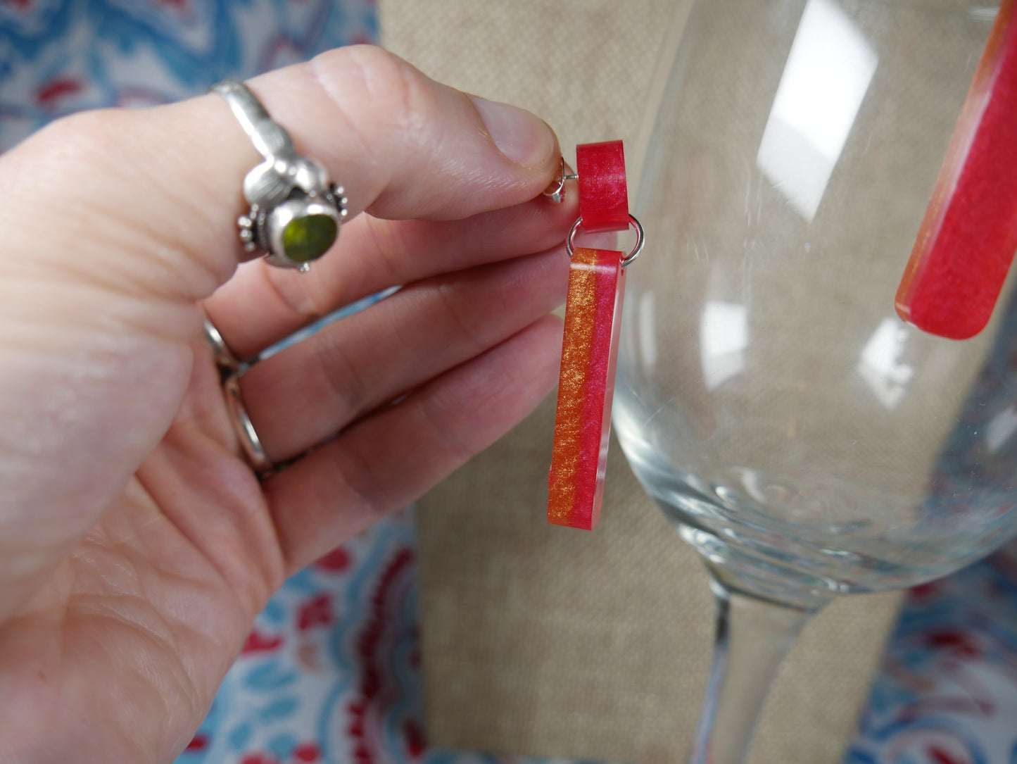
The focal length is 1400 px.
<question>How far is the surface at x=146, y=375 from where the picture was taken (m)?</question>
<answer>The distance from the camera to the surface at x=146, y=375 is 0.168 m.</answer>
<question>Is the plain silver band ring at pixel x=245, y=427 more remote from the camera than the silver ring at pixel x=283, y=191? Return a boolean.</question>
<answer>true</answer>
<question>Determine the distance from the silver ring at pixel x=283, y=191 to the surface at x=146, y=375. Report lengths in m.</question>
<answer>The segment joining the silver ring at pixel x=283, y=191 and the surface at x=146, y=375 has a length of 0.028 m.</answer>
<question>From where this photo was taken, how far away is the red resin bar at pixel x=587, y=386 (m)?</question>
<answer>The camera sees the red resin bar at pixel x=587, y=386 at a depth of 0.174 m.</answer>
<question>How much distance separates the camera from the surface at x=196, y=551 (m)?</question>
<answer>The surface at x=196, y=551 is at a depth of 0.201 m.</answer>
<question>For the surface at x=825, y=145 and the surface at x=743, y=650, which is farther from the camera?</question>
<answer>Of the surface at x=825, y=145 and the surface at x=743, y=650, the one farther from the camera is the surface at x=743, y=650.</answer>
